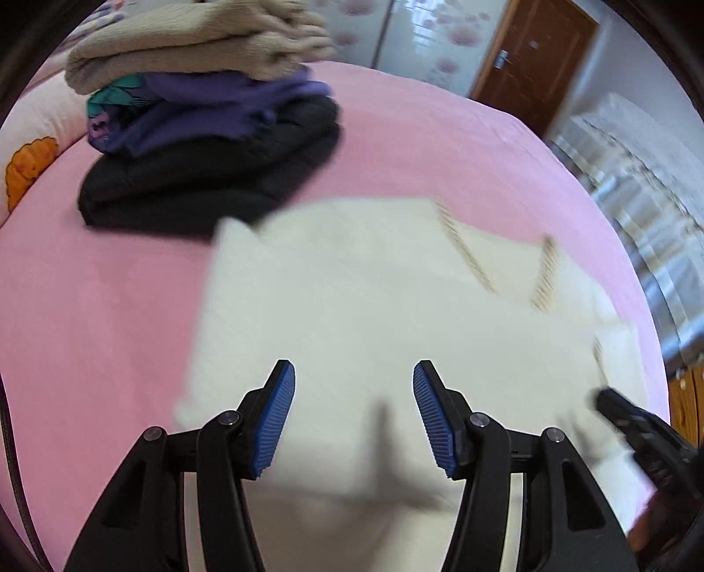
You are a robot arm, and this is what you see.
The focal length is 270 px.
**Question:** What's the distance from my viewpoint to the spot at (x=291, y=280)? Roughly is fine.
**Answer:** 20 cm

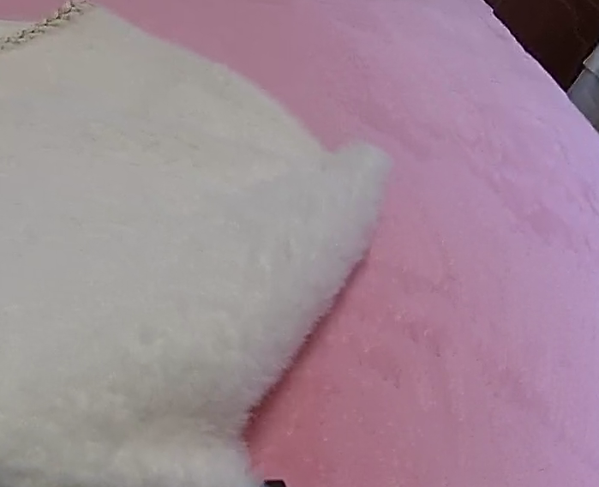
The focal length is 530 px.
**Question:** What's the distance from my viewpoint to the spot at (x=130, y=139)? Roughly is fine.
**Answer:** 20 cm

